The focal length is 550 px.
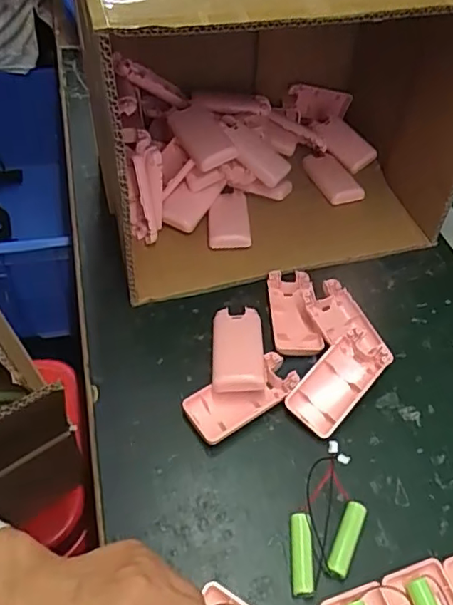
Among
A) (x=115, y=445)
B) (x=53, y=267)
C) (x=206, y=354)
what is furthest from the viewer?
(x=53, y=267)

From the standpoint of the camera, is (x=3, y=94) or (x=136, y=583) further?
(x=3, y=94)

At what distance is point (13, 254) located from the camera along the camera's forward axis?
782mm

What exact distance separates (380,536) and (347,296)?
20.7cm

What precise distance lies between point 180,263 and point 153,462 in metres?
0.228

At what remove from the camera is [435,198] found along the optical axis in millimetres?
568

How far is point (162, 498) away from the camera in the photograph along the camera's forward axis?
16.77 inches

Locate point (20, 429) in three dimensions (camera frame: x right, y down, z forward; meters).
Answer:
(-0.210, 0.128, 0.591)

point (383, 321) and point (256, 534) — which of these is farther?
point (383, 321)

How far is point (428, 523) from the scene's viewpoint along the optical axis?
0.417 metres

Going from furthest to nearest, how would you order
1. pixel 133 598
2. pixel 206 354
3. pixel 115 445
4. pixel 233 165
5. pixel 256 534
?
pixel 233 165, pixel 206 354, pixel 115 445, pixel 256 534, pixel 133 598

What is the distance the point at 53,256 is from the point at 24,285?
0.077 meters

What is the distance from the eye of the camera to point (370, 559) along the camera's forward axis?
1.296 feet

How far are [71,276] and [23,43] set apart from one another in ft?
1.726

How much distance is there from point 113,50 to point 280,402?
42.3cm

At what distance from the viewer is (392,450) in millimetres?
452

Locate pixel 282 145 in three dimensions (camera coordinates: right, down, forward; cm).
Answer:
(6.9, -19.3, 66.1)

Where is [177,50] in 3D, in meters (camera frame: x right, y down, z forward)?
(-0.058, -0.299, 0.633)

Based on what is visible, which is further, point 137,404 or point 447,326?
point 447,326

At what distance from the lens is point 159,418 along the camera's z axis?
46.2 cm

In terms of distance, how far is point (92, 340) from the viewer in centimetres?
51.8

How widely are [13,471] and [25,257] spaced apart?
12.66 inches

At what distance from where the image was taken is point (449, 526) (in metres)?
0.414
